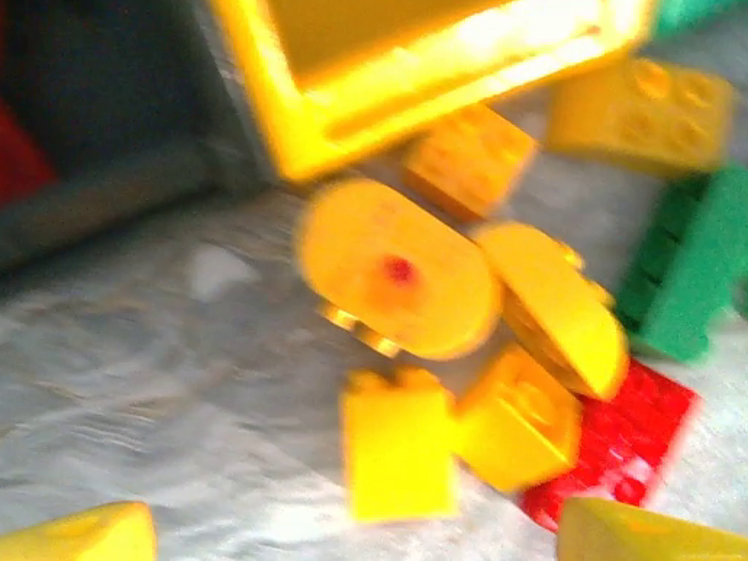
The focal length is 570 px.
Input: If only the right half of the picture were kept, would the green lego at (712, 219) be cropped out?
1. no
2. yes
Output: 1
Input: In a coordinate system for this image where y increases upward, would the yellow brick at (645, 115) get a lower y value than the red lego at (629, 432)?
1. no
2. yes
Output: 1
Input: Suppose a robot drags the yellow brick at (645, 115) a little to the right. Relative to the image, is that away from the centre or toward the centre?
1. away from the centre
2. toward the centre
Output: 1
